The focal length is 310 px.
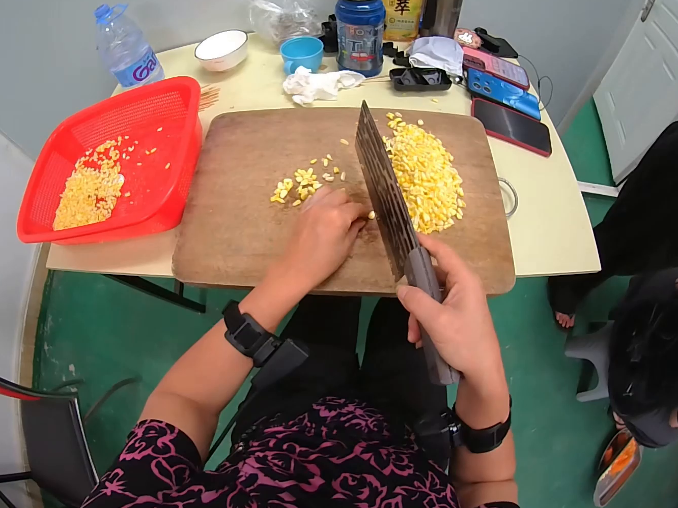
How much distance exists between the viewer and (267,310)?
307 millimetres

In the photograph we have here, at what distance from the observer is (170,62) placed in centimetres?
58.6

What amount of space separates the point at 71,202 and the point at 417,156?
601 mm

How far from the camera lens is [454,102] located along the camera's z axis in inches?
19.61

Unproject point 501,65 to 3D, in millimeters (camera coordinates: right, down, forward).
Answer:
(366, -404, 527)

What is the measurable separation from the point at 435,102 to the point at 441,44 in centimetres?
15.7

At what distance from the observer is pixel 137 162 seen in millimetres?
452

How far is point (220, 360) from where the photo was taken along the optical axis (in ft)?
0.937

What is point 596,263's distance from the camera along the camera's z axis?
395mm

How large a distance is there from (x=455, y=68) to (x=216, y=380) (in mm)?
647

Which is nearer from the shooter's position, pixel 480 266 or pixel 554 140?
pixel 480 266

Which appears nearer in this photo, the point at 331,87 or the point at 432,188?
the point at 432,188

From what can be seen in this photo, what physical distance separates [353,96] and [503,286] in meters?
0.394

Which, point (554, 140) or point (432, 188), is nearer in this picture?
point (432, 188)

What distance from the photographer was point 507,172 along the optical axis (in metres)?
0.431

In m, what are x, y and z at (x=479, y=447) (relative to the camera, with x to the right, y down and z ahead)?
(0.143, 0.191, 0.244)

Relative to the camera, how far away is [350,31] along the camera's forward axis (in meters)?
0.424

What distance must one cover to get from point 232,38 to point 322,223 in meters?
0.478

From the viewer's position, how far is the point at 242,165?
418 millimetres

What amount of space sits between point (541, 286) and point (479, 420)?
1.153 metres

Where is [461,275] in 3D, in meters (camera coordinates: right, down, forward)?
(0.099, 0.018, 0.238)
